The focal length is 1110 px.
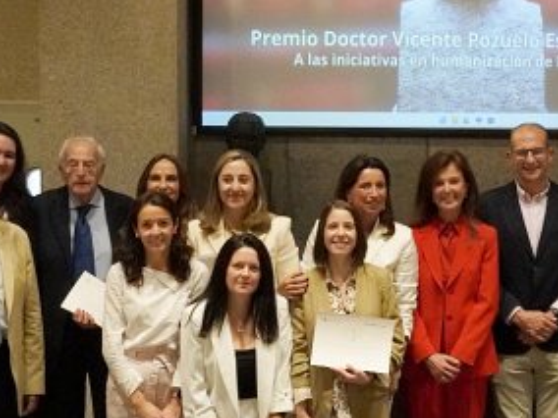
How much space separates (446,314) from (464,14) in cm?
269

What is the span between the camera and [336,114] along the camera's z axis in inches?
264

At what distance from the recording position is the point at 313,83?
6677 millimetres

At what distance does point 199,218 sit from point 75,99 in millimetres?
1988

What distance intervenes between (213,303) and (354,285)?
56 centimetres

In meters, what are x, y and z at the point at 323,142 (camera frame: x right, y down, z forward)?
(0.27, -0.41, 6.82)

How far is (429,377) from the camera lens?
14.7 ft

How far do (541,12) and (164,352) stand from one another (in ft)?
11.6

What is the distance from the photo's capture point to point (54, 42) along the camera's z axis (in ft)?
20.3

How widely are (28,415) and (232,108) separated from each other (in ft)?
8.90

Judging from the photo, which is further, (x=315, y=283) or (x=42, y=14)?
(x=42, y=14)

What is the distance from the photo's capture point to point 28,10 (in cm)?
649

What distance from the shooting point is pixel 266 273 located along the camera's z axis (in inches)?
158

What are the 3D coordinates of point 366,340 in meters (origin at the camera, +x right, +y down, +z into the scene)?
(0.32, 0.48, 4.09)

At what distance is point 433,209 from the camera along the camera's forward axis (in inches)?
179

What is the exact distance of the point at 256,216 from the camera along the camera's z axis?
443 cm

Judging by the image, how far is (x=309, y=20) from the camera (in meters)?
6.62

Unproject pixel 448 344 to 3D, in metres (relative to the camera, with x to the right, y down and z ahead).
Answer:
(0.68, 0.54, 4.45)

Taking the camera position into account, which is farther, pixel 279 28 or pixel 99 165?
pixel 279 28

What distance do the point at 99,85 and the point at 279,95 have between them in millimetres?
1108

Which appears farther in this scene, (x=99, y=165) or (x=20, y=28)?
(x=20, y=28)
